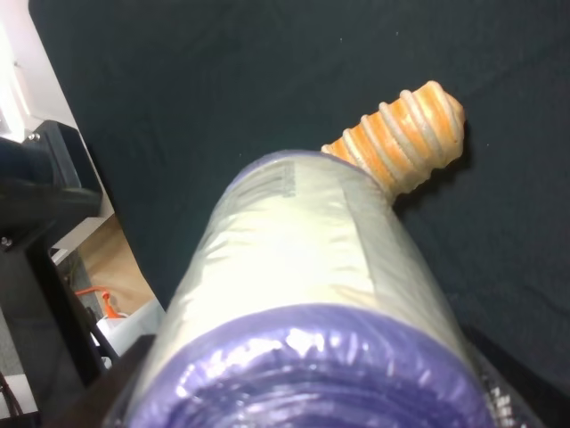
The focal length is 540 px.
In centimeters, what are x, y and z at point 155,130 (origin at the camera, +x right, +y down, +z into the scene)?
(-12.2, -7.8, 50.5)

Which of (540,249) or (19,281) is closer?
(540,249)

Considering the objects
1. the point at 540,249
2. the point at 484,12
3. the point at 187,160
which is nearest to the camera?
the point at 540,249

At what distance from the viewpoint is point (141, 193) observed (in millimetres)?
502

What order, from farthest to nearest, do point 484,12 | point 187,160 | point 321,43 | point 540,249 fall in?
point 187,160 > point 321,43 > point 484,12 > point 540,249

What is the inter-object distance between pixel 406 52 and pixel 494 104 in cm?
7.8

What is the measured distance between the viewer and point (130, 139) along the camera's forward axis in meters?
0.517

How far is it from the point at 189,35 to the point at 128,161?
0.427 ft

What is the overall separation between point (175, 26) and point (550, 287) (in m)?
0.389

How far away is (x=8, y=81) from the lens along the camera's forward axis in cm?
99.6

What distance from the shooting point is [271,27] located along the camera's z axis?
466 mm

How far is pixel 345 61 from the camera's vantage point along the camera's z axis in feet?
1.415

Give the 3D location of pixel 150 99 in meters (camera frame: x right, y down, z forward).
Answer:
(-0.128, -0.108, 0.513)

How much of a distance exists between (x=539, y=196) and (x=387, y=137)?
110 millimetres

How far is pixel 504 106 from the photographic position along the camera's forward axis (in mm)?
377

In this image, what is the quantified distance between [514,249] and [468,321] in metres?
0.057

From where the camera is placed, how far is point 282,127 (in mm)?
447

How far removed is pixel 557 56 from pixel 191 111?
0.967 ft

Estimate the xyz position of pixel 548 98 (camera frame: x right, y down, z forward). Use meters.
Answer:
(0.175, -0.077, 0.366)

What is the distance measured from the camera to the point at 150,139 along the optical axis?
0.506m

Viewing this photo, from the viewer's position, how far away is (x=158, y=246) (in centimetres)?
48.5

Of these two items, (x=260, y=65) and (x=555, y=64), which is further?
(x=260, y=65)

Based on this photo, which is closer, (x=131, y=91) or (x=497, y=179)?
(x=497, y=179)
